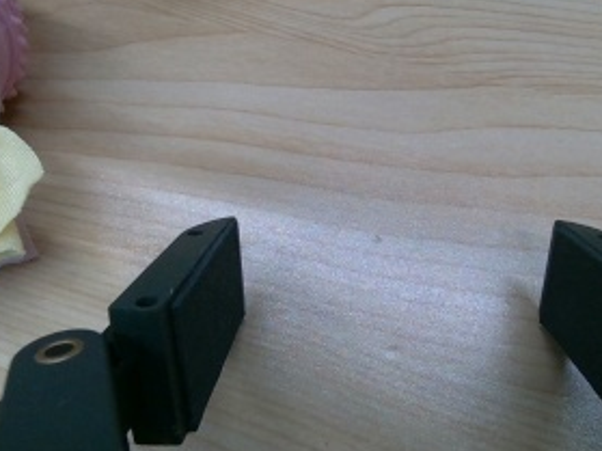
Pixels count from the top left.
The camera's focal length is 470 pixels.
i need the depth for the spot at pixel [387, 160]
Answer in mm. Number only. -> 122
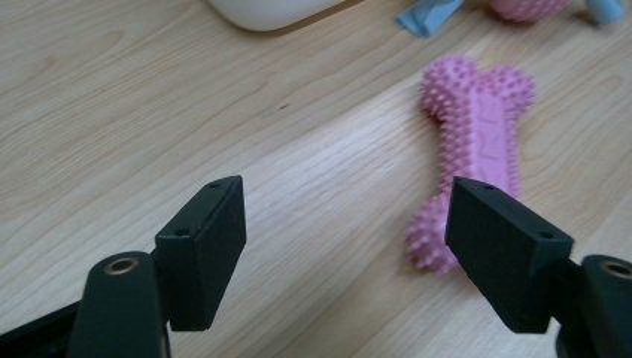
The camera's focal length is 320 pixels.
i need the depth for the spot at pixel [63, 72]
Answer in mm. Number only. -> 189
